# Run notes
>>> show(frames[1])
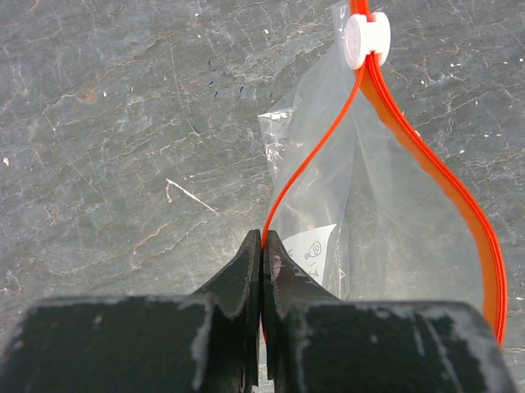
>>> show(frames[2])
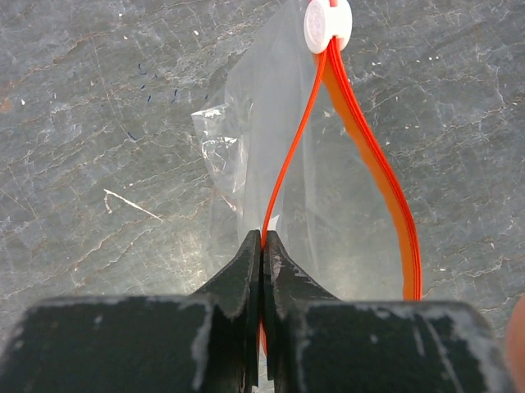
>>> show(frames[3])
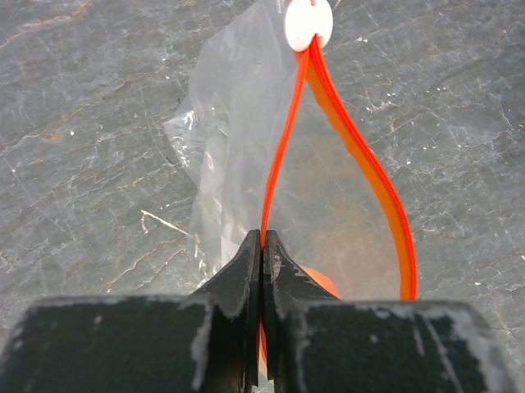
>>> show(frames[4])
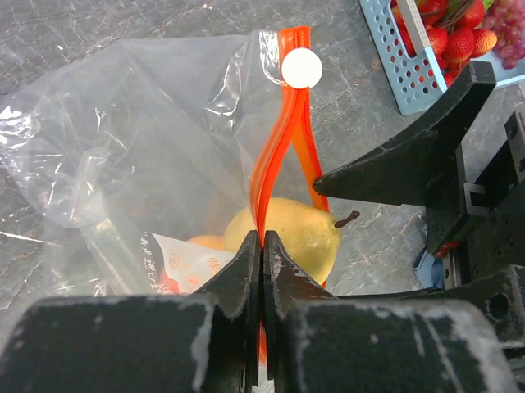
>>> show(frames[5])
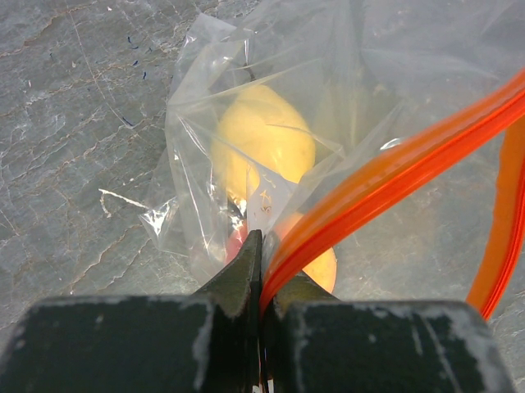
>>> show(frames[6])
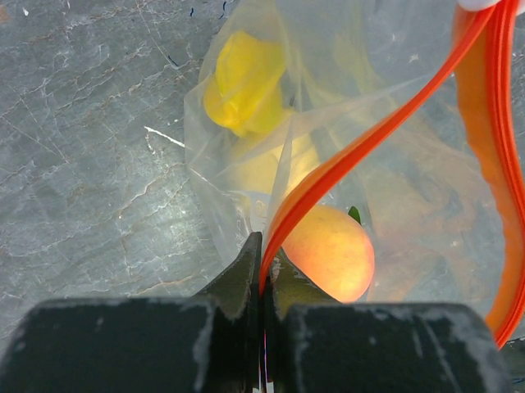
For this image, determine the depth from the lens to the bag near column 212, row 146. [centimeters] 29.3 cm from the camera.
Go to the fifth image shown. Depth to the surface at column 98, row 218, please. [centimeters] Approximately 26.2 cm.
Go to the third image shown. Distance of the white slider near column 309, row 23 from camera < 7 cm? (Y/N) N
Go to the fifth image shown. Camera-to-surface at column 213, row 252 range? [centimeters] 26.0 cm, roughly.
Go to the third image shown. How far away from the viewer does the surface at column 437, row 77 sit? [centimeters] The camera is 37.7 cm from the surface at column 437, row 77.
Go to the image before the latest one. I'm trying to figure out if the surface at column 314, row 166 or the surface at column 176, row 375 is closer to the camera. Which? The surface at column 176, row 375 is closest.
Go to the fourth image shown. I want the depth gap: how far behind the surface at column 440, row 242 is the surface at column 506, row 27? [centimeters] by 30.4 cm
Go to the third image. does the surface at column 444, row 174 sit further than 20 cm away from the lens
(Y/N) Y
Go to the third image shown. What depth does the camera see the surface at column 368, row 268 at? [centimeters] The depth is 33.1 cm.
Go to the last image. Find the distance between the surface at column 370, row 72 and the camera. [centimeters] It's about 29.5 cm away.
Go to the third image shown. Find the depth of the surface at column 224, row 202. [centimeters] 34.1 cm from the camera.
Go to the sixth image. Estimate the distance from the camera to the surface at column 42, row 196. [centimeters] Somewhere near 28.2 cm.
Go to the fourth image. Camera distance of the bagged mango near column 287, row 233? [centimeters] Around 19.5 cm.
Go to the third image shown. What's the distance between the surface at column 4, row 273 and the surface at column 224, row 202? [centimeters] My estimate is 23.4 cm.
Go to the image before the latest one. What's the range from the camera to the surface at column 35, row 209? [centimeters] Roughly 26.0 cm from the viewpoint.
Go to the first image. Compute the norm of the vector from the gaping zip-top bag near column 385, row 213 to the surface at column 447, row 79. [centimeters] approx 14.2 cm
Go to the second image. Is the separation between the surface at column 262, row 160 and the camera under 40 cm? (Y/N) Y
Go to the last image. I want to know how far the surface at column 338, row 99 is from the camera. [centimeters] About 29.8 cm.
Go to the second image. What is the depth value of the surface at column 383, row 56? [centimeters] I'd say 33.2 cm.
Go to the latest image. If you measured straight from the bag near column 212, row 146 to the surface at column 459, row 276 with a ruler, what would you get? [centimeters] I'd say 30.9 cm.
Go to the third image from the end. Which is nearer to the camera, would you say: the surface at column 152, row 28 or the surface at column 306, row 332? The surface at column 306, row 332 is nearer.
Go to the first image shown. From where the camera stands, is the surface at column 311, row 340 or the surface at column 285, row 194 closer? The surface at column 311, row 340 is the nearer one.
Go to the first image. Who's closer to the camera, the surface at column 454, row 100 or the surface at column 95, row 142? Closer: the surface at column 454, row 100
